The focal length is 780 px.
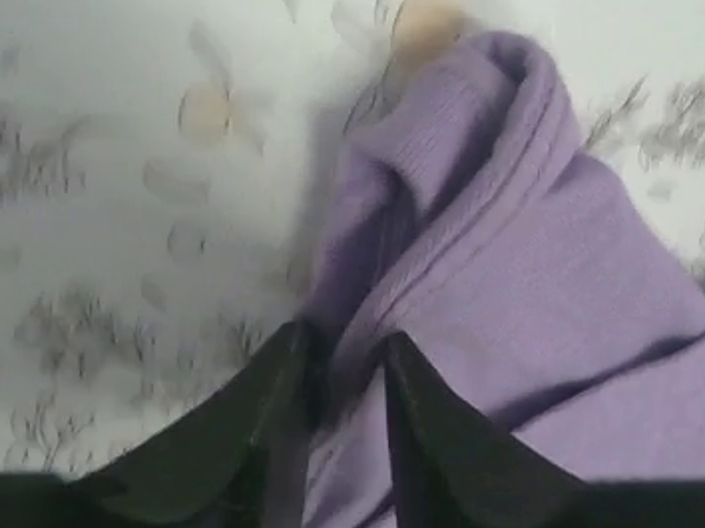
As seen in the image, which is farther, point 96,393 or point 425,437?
point 96,393

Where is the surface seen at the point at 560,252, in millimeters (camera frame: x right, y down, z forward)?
(41, -2, 155)

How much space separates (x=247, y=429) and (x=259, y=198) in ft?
0.187

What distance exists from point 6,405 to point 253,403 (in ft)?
0.208

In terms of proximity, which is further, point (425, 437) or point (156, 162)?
point (156, 162)

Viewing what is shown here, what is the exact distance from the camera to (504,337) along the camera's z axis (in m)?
0.164

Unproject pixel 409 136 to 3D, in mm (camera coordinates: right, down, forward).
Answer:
(9, -21, 126)

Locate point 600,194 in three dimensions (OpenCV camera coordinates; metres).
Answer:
(0.047, -0.013, 0.148)

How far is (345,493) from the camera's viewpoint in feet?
0.549

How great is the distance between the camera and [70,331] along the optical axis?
0.139 m

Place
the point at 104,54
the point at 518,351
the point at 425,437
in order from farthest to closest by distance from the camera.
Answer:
the point at 518,351 → the point at 104,54 → the point at 425,437

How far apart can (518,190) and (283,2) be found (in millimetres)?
52

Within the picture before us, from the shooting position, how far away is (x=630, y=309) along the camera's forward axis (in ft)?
0.564

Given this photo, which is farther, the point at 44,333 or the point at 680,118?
the point at 680,118

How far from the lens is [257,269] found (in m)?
0.145

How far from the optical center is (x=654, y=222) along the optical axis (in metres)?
0.167

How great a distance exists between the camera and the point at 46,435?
0.474 feet

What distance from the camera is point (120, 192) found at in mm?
132

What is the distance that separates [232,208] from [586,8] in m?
0.076

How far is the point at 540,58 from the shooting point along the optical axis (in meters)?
0.129

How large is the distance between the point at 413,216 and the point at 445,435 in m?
0.056

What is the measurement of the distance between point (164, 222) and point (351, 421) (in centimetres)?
5.5

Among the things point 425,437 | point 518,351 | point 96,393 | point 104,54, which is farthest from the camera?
point 518,351
